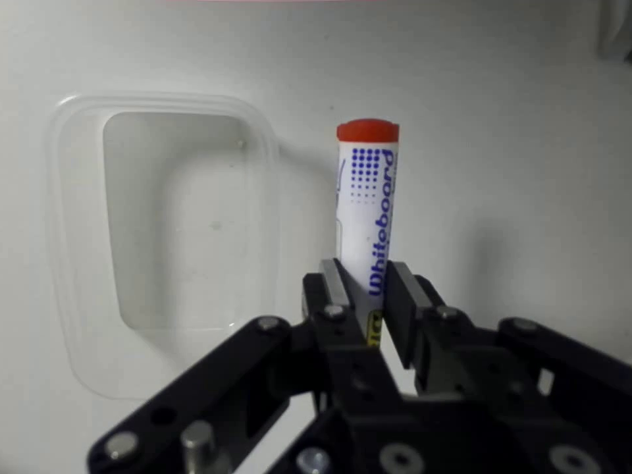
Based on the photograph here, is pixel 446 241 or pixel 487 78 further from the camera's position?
pixel 446 241

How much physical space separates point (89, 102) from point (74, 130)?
18mm

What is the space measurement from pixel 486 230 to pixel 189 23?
0.220m

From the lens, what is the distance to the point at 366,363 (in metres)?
0.103

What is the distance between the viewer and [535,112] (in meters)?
0.298

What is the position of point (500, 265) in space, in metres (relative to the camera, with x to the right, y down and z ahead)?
(0.124, 0.019, 0.336)

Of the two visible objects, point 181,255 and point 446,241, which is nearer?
point 181,255

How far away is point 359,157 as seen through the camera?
0.156 m

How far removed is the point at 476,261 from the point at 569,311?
3.49 inches

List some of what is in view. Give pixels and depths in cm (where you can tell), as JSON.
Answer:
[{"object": "clear tub", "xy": [176, 224]}, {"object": "red-and-white marker", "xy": [365, 204], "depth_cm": 15.9}]

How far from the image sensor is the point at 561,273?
1.140ft

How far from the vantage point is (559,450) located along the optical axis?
0.262 feet

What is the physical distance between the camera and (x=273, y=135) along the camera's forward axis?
27.6cm

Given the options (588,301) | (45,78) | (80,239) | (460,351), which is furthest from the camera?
(588,301)

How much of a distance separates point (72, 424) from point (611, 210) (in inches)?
15.57

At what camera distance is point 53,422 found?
0.325 m

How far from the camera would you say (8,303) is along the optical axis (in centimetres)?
28.6

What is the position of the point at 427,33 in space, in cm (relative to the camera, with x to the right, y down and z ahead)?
(6.1, -11.2, 27.0)
